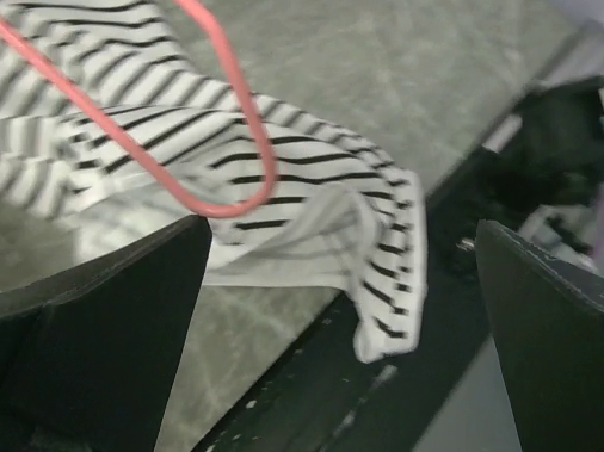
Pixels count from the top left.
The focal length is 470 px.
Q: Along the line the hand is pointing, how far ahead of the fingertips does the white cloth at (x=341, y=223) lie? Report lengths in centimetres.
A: 13.6 centimetres.
